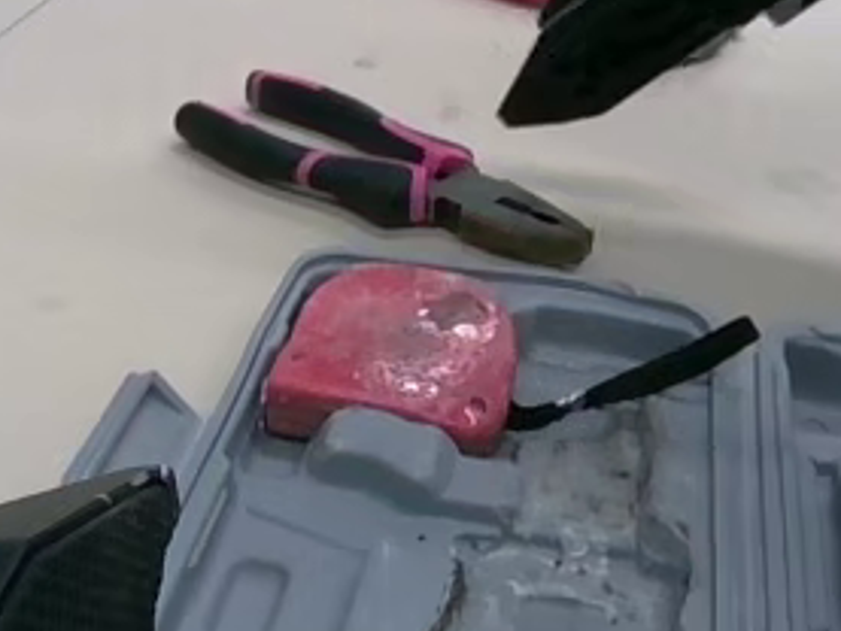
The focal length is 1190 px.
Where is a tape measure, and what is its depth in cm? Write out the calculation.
Location: (390, 344)
Edge pixels: (287, 345), (517, 363)
Size in the image = √((517 − 287)² + (363 − 345)²) = 231 px
Physical size ≈ 5.8 cm
Depth = focal length × physical size ÷ size in the image = 1190 × 5.8 ÷ 231 = 29.9 cm
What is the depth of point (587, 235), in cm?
37.3
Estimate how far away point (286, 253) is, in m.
0.372
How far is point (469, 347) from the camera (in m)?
0.302
